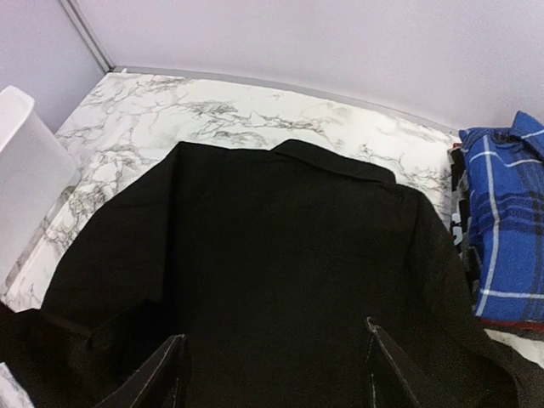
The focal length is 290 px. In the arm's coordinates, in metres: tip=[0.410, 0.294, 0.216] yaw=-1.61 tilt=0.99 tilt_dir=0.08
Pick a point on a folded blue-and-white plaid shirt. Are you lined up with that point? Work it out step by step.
Folded blue-and-white plaid shirt: pixel (506, 221)
Spot straight below the gripper: (304, 353)
Error right in the image: about 0.159 m
Error up in the image: about 0.061 m
Image right, in the arm's axes = (cos(yaw), sin(yaw)) = (cos(-1.61), sin(-1.61)) = (-0.039, -0.999)
Image up, in the arm's axes = (-sin(yaw), cos(yaw)) = (0.999, -0.039)
Move = error right * image right + error up * image up = 0.159 * (-0.039, -0.999) + 0.061 * (0.999, -0.039) = (0.055, -0.161) m
New position = tip + move = (0.410, 0.294) + (0.055, -0.161) = (0.465, 0.133) m
Distance to move = sqrt(0.055^2 + (-0.161)^2) = 0.170 m
Lined up (within 0.02 m)? 0.170 >= 0.02, so no
